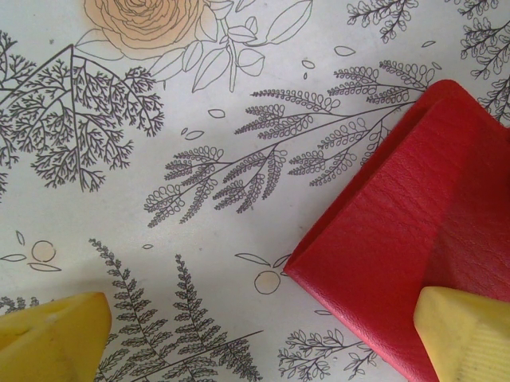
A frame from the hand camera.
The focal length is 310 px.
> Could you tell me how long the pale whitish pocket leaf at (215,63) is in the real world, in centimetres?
1.6 cm
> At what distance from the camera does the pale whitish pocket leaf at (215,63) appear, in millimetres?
102 mm
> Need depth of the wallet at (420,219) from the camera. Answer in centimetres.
9.0 cm
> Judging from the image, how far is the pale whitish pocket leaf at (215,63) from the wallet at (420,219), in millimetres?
81 mm
